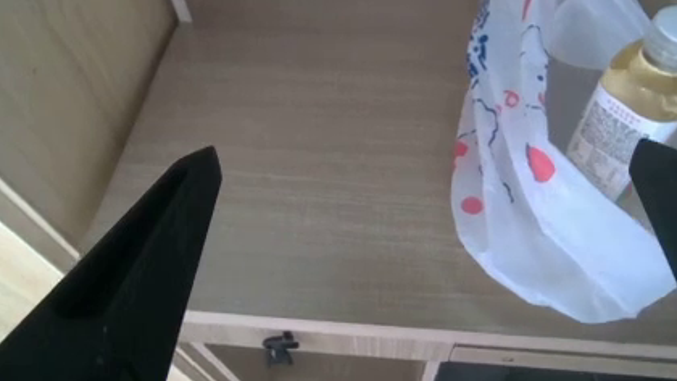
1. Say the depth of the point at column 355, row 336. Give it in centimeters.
45.5 cm.
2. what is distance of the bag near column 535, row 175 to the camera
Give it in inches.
14.5 in.
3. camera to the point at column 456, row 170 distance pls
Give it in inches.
17.3 in.
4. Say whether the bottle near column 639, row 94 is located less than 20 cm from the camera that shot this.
No.
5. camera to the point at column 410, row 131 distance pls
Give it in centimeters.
50.2 cm.
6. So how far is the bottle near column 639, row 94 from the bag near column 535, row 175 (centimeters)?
8.6 cm.
